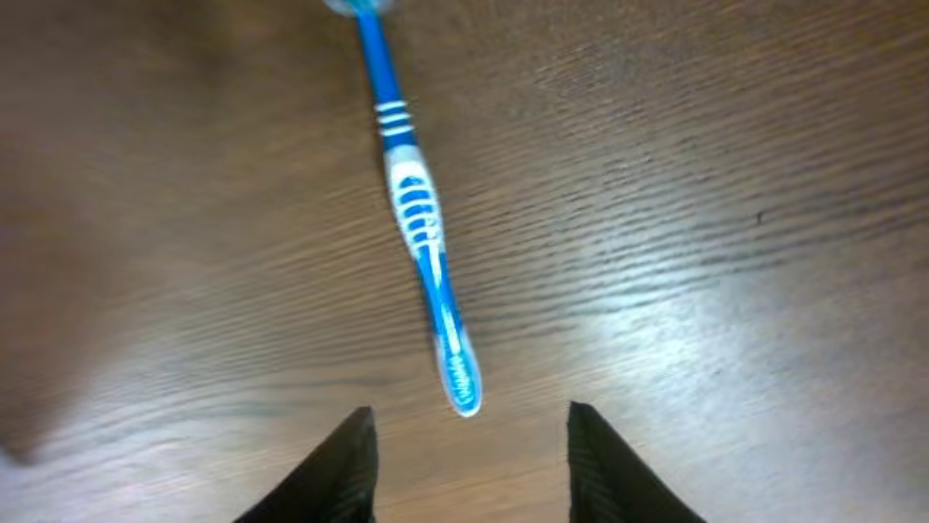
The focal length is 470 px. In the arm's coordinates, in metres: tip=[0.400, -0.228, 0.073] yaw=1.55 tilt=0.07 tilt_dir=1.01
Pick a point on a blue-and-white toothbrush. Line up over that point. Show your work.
Blue-and-white toothbrush: at (414, 198)
Spot straight below the gripper: (446, 258)
Offset right in the picture ≈ -0.010 m
Offset up in the picture ≈ 0.023 m
Picture right, in the arm's axes = (cos(yaw), sin(yaw)) = (cos(1.55), sin(1.55)) = (0.021, 1.000)
Picture up, in the arm's axes = (-sin(yaw), cos(yaw)) = (-1.000, 0.021)
Move = offset right × picture right + offset up × picture up = -0.010 × (0.021, 1.000) + 0.023 × (-1.000, 0.021) = (-0.023, -0.010) m
Goal = tip + move = (0.400, -0.228) + (-0.023, -0.010) = (0.377, -0.238) m
Distance to move = √((-0.023)² + (-0.010)²) = 0.025 m
Lined up before moving (within 0.02 m)? 0.025 ≥ 0.02, so no
